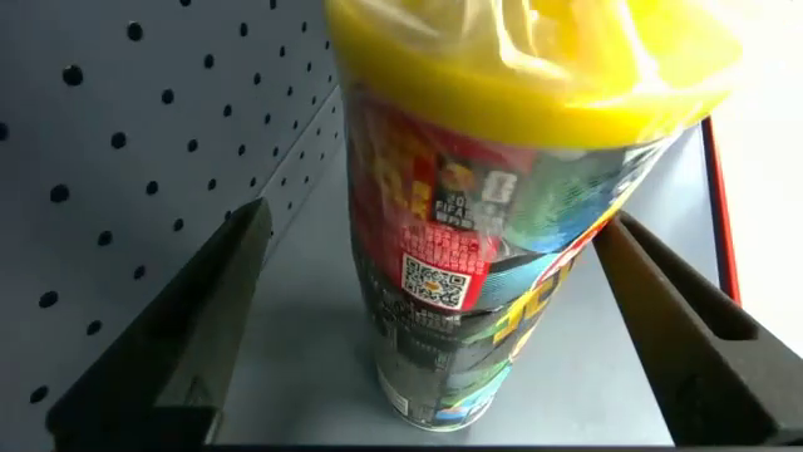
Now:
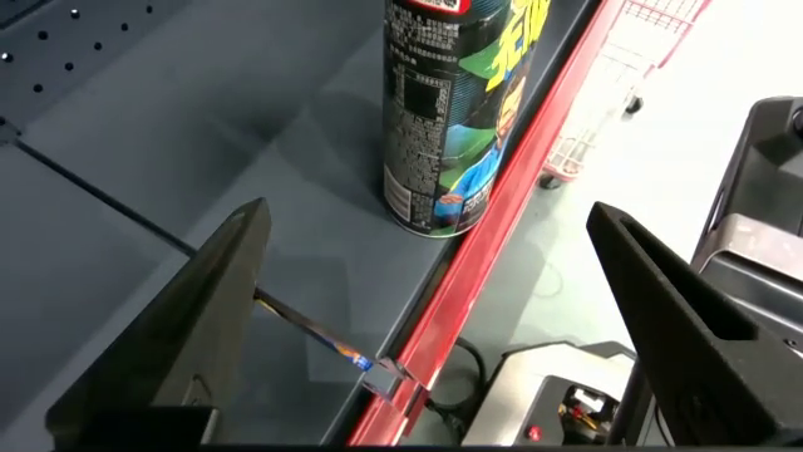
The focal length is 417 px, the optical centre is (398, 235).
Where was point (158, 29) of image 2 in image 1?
[259, 280]
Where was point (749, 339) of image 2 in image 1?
on the gripper
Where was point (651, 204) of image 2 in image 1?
hidden
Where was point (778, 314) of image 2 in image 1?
out of view
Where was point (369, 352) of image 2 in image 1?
out of view
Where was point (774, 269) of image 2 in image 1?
out of view
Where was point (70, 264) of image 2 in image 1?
out of view
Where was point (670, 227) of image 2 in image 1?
hidden
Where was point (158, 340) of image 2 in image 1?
on the gripper
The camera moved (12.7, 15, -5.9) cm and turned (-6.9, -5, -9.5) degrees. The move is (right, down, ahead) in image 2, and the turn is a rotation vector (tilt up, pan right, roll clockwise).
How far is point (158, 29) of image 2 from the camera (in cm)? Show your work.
Same point in image 1: (259, 280)
Lens distortion: small
Corrected for the turn = (259, 280) rotated by (6.9, 5, 9.5) degrees = (297, 209)
Parallax in y = 209 - 29 = 180 px
Pixels from centre = 209 - 235 = -26 px
Depth = (focal length * move down - pixels from centre * move ahead) / parallax = (417 * 15 - (-26) * (-5.9)) / 180 = (6255 - 153.4) / 180 = 6101.6 / 180 = 33.9 cm
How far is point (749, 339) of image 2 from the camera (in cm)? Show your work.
Same point in image 1: it moves with the camera, so can't triangulate
Depth by eye: about 8.3 cm
